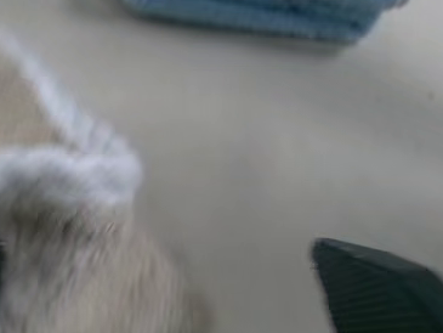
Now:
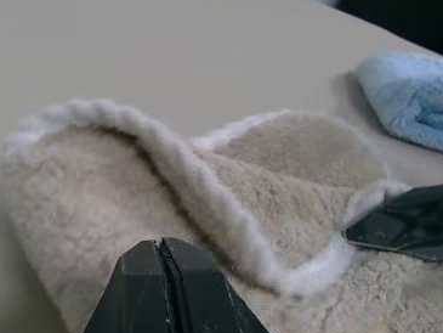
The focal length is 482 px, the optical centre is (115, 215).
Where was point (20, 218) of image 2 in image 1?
out of view
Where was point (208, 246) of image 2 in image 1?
out of view
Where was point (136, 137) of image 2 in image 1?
out of view
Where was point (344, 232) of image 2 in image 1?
moved
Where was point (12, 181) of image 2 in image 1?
out of view
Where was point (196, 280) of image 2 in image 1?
on the gripper
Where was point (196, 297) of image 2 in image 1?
on the gripper
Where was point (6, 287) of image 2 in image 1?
out of view
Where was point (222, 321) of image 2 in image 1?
on the gripper
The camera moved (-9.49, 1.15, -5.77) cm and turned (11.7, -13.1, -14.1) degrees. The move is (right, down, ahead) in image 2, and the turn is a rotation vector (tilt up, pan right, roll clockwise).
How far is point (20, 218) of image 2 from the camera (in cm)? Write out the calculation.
Match in image 1: out of view, so can't triangulate
Depth by eye ≈ 13.3 cm
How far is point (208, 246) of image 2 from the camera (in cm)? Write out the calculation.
Match in image 1: out of view, so can't triangulate
Depth by eye ≈ 13.7 cm
